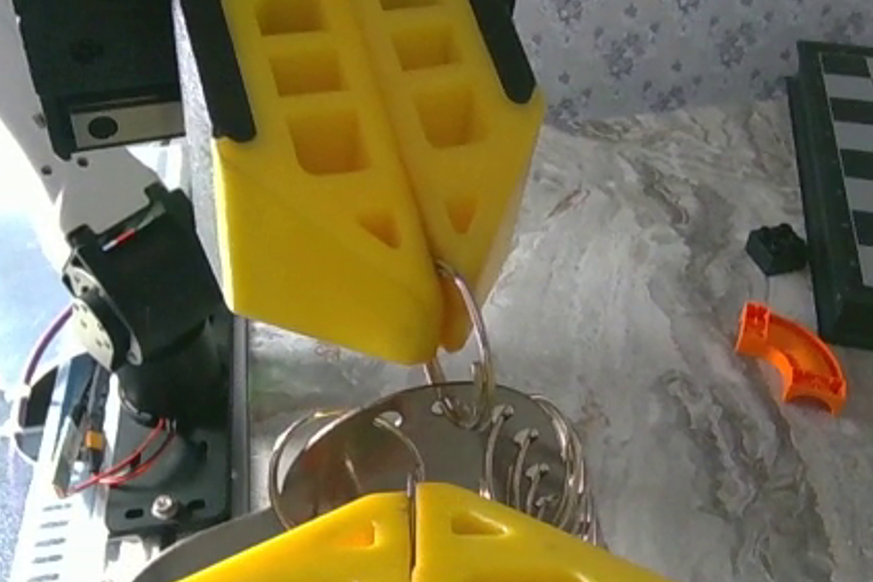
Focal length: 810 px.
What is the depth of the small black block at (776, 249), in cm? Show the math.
Physical size ≈ 4.1 cm
Edge pixels: (749, 255), (805, 244)
Apparent size = √((805 − 749)² + (255 − 244)²) = 57 px
Distance from the camera = focal length × physical size / apparent size = 810 × 4.1 / 57 = 58.3 cm
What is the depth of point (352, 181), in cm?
11.0
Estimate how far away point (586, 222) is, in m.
0.644
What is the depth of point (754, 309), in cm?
54.3
